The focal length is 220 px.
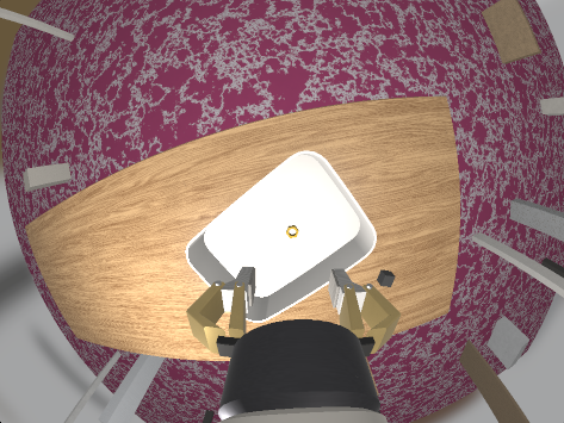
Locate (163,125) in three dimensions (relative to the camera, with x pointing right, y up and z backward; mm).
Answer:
(-779, 566, -1228)

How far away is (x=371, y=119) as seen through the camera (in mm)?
332

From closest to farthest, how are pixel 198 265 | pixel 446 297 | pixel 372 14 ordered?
pixel 198 265 < pixel 446 297 < pixel 372 14

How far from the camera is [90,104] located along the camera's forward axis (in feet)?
3.872

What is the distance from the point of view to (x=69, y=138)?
4.103 ft

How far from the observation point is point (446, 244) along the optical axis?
0.380 m

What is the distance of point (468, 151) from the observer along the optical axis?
1174 millimetres

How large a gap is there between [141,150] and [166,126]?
0.260m

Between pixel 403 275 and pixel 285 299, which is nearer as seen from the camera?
pixel 285 299

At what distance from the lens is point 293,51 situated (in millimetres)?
1095

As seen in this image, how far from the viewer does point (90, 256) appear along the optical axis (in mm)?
427

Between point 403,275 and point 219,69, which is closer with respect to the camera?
point 403,275

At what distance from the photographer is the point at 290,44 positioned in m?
1.083

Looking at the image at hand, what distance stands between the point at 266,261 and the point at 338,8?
1.618 m

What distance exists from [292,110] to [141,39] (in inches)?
53.09

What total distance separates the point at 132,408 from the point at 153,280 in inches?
53.35

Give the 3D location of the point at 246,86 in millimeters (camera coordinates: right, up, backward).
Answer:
(-216, 752, -1161)

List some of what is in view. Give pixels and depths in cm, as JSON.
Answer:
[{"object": "cube", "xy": [385, 278], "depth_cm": 37.5}, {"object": "nut", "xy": [291, 235], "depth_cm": 37.6}, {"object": "bin", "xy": [270, 242], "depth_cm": 38.8}]
